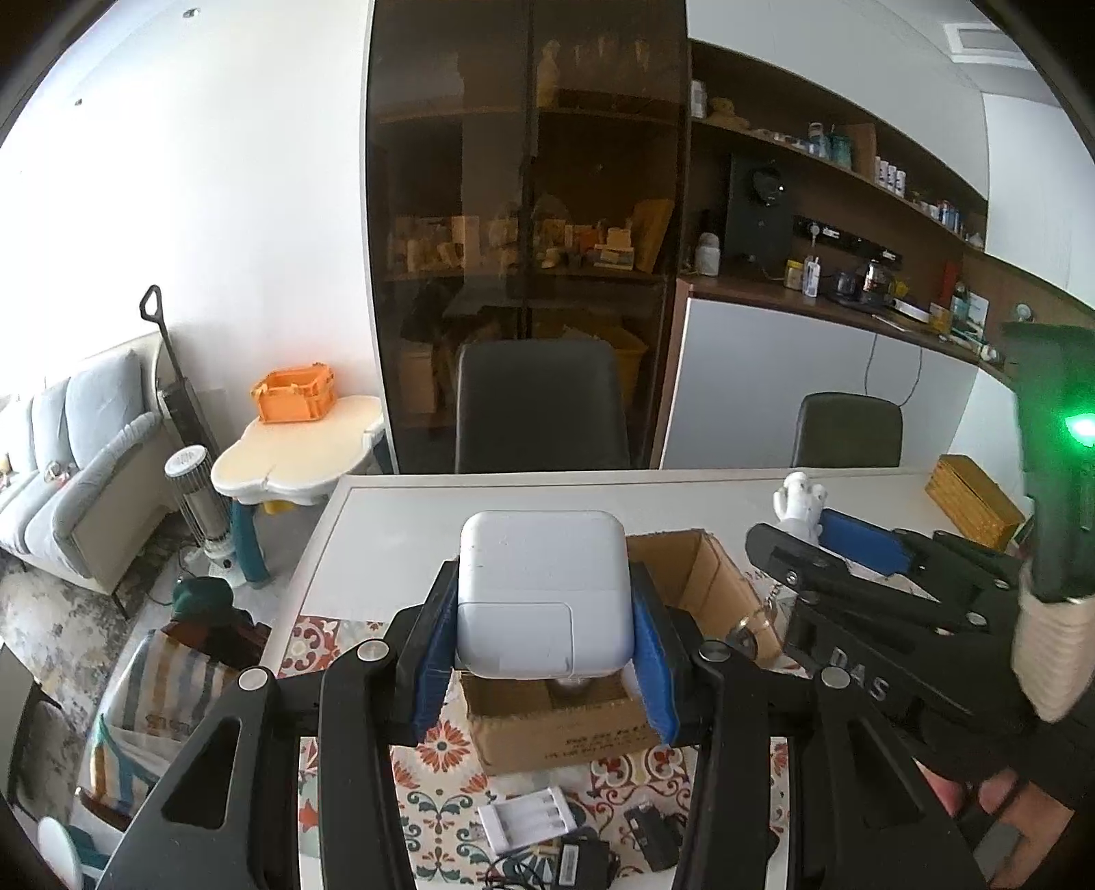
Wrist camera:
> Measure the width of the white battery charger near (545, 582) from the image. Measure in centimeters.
Approximately 4.3 cm.
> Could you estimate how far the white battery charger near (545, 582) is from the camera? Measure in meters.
Approximately 0.101 m.
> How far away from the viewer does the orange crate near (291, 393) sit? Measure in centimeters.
Approximately 127.4 cm.
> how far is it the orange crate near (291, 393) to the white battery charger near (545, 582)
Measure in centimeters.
Approximately 149.6 cm.
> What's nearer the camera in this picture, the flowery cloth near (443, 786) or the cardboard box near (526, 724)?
The cardboard box.
